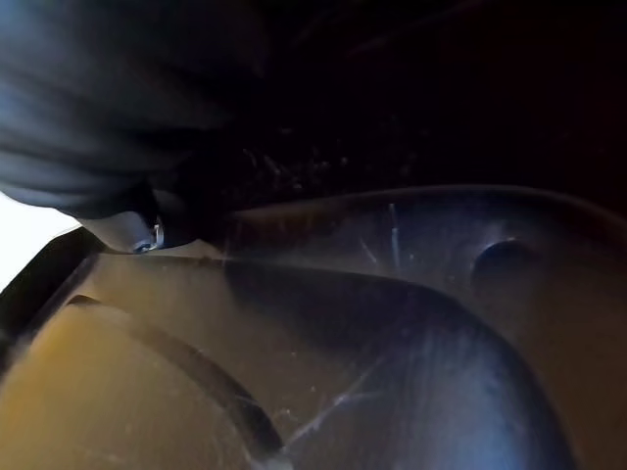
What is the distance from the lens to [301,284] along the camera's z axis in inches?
3.64

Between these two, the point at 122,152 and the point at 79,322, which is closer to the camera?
the point at 122,152

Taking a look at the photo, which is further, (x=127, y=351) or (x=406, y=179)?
(x=127, y=351)

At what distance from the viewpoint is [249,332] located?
0.315 feet

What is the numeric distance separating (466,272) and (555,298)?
17 millimetres

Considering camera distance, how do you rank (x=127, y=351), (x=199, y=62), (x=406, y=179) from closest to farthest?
(x=199, y=62)
(x=406, y=179)
(x=127, y=351)

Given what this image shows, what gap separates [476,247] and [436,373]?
0.100 ft

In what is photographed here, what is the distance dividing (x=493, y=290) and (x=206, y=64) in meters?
0.08

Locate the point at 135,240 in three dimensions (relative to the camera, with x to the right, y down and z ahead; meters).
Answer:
(-0.053, -0.003, 0.100)

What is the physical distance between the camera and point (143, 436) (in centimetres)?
9.8

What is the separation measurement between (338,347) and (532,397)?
0.04 meters

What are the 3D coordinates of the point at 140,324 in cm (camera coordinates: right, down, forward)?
(-6.1, 2.9, 12.0)

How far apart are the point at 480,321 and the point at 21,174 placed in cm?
10.7

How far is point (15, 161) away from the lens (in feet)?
0.22

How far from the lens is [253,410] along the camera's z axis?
88 mm

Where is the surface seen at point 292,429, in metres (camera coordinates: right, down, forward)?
(-0.002, 0.046, 0.080)

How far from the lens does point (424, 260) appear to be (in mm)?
77

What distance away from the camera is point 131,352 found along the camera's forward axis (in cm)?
11.6

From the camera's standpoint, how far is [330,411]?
3.02 inches

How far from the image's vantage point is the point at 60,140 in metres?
0.06

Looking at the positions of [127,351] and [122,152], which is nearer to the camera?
[122,152]

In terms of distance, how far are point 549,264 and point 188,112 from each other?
0.08 meters

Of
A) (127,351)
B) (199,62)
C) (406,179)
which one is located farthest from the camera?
(127,351)
